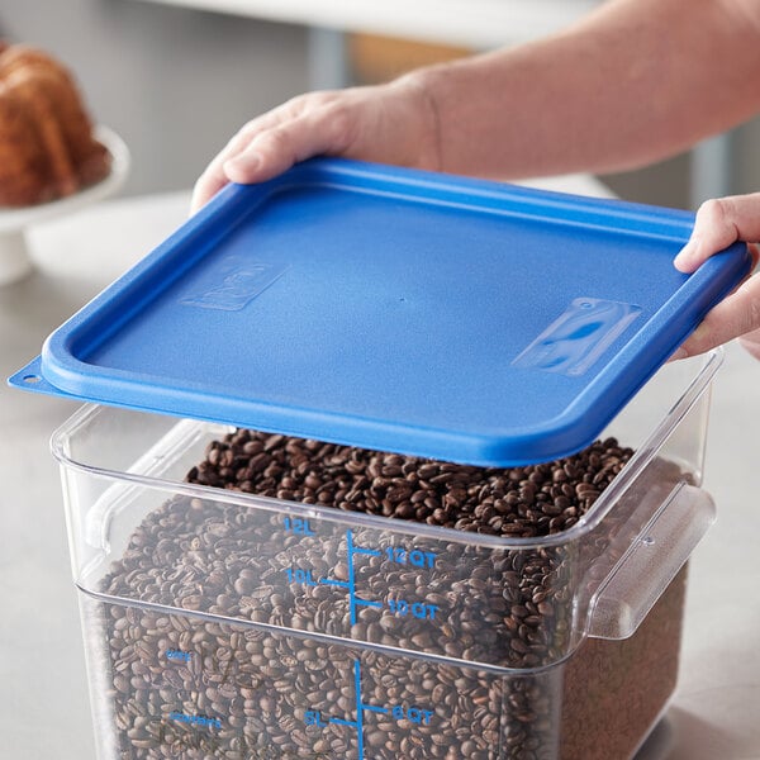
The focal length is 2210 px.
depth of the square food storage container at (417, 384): 1.11 meters
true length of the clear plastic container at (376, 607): 0.31 meters
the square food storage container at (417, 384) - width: 0.32 meters
